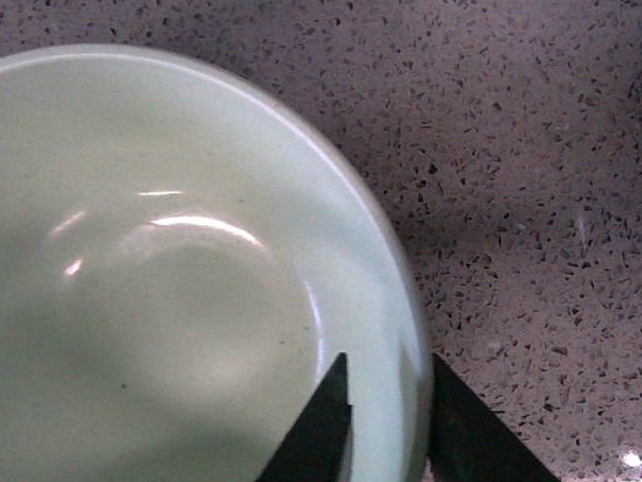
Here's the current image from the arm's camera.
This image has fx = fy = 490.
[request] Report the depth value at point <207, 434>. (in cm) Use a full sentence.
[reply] The distance from the camera to point <207, 434> is 13.7 cm.
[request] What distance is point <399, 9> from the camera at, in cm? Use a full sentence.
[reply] In camera coordinates, point <399, 9> has a depth of 13.8 cm.
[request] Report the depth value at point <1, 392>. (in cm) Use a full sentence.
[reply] The camera sees point <1, 392> at a depth of 12.7 cm.
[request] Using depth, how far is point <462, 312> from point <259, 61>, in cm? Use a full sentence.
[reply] In the real scene, point <462, 312> and point <259, 61> are separated by 9.3 cm, point to point.
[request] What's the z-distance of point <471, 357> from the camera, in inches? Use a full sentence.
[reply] Measured from the camera, point <471, 357> is 5.4 in away.
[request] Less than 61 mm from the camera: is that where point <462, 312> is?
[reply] No.
